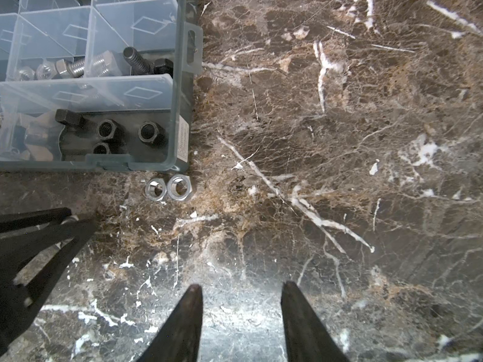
### Is the dividers at pixel x=127, y=86 less than 9 cm from where the fingers end?
(a) No
(b) Yes
(a)

### Is the organiser box at pixel x=179, y=89 still farther away than 30 cm along the line the tool tip is pointing?
(a) No
(b) Yes
(a)

### To grab the organiser box at pixel x=179, y=89, do I steer left or right?
(a) right
(b) left
(b)

